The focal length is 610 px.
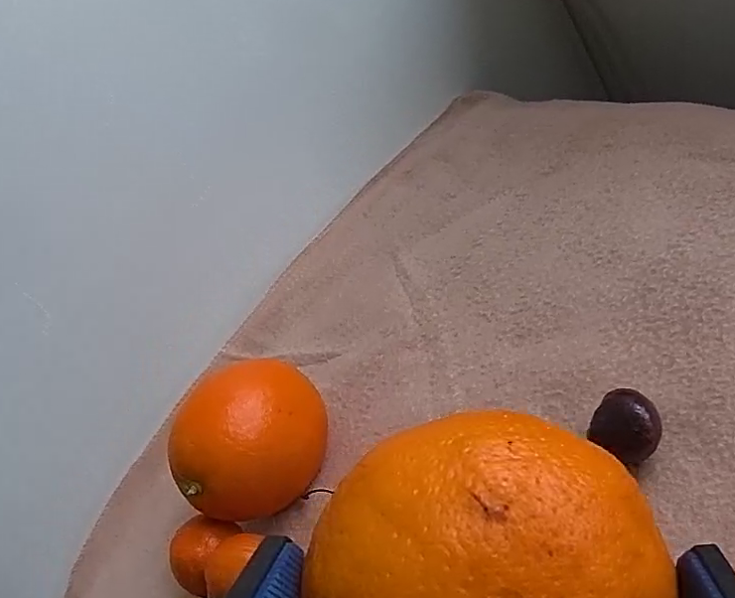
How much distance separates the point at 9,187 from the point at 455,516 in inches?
11.62

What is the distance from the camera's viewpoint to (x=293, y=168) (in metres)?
0.37

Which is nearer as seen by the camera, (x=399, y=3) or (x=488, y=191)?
(x=488, y=191)

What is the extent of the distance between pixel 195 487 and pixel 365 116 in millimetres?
257

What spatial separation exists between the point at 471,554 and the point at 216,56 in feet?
1.04

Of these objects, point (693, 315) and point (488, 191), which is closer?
point (693, 315)

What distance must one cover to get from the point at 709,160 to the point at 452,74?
0.732 ft

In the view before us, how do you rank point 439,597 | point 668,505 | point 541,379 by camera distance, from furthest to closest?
point 541,379
point 668,505
point 439,597

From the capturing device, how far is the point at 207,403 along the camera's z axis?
240 millimetres

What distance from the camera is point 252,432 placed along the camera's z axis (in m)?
0.23

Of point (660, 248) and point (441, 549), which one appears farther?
point (660, 248)

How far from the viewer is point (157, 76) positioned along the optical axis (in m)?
0.31

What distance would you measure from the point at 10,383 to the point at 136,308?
0.282 ft

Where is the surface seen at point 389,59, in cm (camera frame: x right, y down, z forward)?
(0.9, -16.0, 38.8)

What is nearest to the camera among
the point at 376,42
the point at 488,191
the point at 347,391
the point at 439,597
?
the point at 439,597

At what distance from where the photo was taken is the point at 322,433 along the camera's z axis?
10.13 inches

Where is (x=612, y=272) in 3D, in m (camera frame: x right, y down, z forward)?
(0.097, -0.012, 0.231)

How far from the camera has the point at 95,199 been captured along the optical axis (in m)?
0.31

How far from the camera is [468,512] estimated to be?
9.3 centimetres

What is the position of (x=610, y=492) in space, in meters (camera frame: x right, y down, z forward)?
(0.042, 0.033, 0.096)

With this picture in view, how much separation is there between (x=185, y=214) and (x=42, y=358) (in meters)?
0.11

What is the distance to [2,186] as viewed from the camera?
0.28 meters

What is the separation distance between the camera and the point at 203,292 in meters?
0.36
